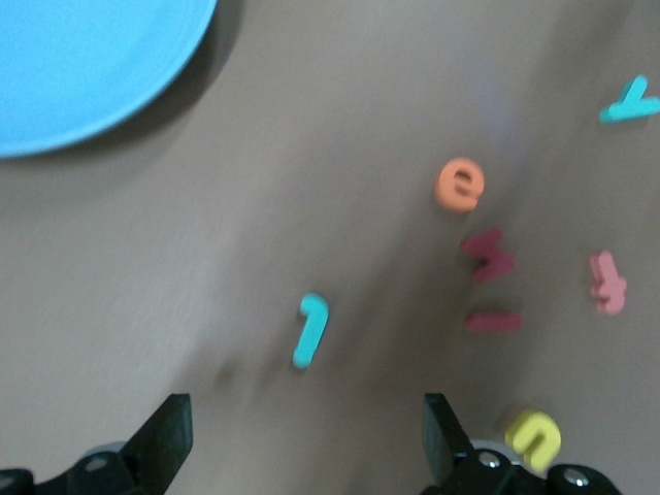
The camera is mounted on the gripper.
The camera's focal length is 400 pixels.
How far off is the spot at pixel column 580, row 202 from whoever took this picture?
About 23.0 cm.
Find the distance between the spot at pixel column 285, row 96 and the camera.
About 21.2 cm.
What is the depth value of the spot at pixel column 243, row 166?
About 20.6 cm.
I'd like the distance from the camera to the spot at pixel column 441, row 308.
About 21.4 cm.
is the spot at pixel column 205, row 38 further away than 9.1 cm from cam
Yes.
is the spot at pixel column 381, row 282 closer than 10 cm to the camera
No.
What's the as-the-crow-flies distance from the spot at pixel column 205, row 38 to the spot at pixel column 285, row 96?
About 5.1 cm.
